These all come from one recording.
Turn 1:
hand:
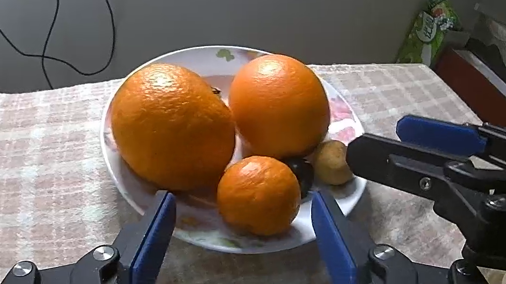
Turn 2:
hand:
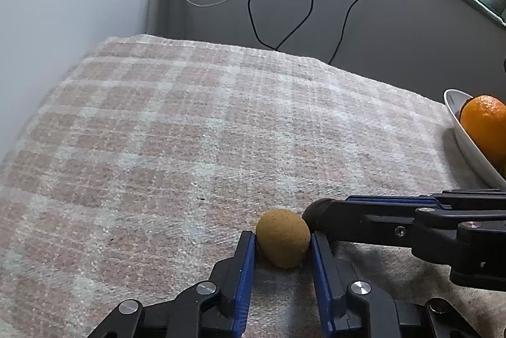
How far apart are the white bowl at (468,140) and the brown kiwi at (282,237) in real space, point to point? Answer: distance from the white bowl at (468,140) to the brown kiwi at (282,237) is roughly 200mm
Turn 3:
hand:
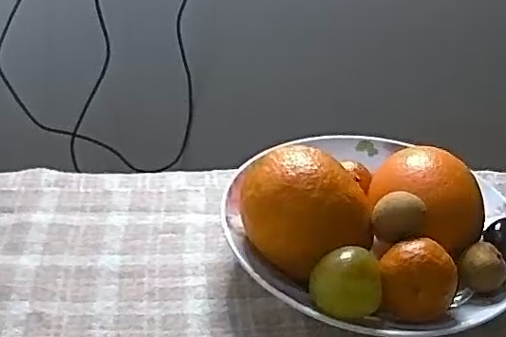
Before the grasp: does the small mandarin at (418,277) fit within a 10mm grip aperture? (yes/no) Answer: No
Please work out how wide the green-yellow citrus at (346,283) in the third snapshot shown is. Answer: The width of the green-yellow citrus at (346,283) in the third snapshot shown is 32mm.
